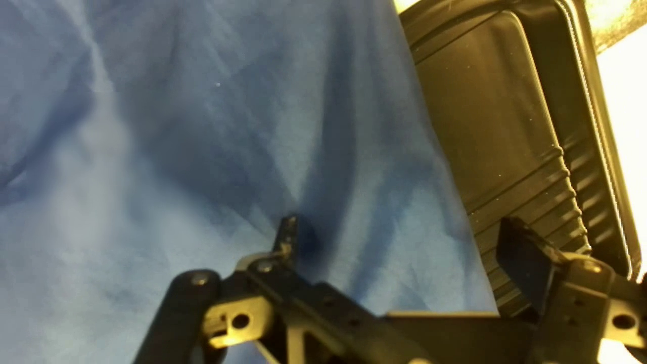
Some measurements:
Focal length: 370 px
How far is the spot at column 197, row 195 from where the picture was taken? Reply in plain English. Seen from the camera, the spot at column 197, row 195 lies at a depth of 0.148m.
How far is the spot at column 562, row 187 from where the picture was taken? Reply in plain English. Seen from the camera, the spot at column 562, row 187 lies at a depth of 0.248m.
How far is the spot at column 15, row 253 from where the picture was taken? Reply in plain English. Seen from the camera, the spot at column 15, row 253 lies at a depth of 0.131m.
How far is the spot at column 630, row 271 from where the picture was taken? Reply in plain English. Seen from the camera, the spot at column 630, row 271 lies at a depth of 0.252m.
